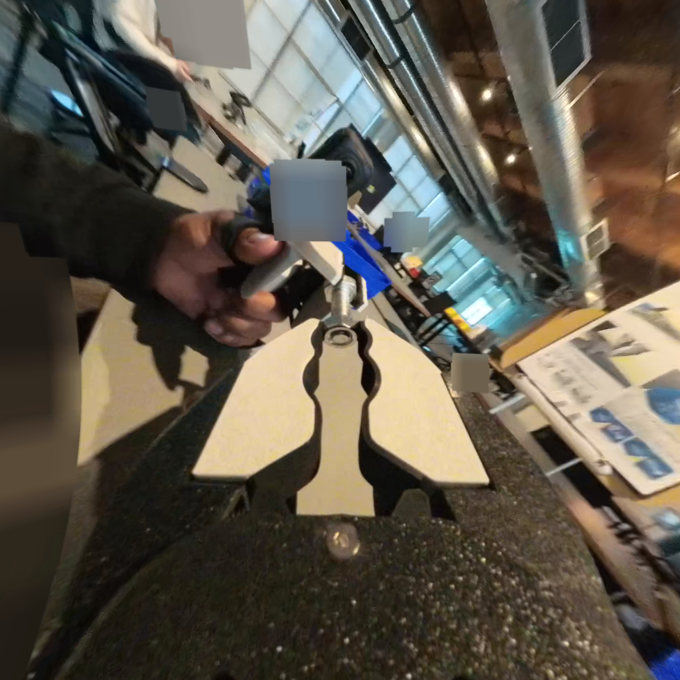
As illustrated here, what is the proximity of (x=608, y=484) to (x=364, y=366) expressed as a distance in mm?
620

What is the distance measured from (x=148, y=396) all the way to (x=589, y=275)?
5.91m

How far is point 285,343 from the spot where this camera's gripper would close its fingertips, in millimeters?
45

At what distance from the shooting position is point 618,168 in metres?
3.14

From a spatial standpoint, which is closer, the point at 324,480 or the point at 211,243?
the point at 211,243

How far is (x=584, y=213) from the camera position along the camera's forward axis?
11.514 feet

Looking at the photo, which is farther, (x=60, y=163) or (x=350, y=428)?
(x=350, y=428)

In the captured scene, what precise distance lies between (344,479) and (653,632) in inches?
80.15

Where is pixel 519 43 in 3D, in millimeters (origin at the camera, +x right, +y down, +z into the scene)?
(1392, -2296, 2209)

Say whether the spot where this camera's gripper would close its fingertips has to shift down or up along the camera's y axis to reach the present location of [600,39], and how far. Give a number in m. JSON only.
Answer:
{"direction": "up", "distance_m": 2.567}

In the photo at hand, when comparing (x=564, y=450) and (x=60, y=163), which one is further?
(x=564, y=450)

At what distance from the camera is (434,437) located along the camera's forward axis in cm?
7.1

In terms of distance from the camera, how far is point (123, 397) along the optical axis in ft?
0.56

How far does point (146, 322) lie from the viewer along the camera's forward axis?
8.61 inches

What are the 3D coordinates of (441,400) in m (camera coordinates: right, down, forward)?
(0.029, 0.017, 0.081)

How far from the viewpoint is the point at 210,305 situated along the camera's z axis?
221mm

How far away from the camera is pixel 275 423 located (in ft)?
0.24

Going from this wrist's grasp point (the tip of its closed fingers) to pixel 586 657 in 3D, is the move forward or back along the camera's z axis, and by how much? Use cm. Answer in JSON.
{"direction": "back", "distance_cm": 10.6}

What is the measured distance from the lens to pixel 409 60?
428.4 cm

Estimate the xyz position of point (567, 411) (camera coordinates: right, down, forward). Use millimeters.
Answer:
(436, 136, 548)

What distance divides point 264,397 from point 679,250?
5.35 m

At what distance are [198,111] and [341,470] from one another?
6.277ft

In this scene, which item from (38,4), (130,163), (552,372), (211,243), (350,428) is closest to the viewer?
(211,243)

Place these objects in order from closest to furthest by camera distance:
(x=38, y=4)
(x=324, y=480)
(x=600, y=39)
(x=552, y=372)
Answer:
1. (x=324, y=480)
2. (x=552, y=372)
3. (x=38, y=4)
4. (x=600, y=39)

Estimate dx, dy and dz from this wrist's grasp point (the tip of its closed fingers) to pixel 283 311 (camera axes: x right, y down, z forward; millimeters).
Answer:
(-43, -11, 79)

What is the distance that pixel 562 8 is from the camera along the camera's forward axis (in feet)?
6.42

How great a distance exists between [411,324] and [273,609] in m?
3.39
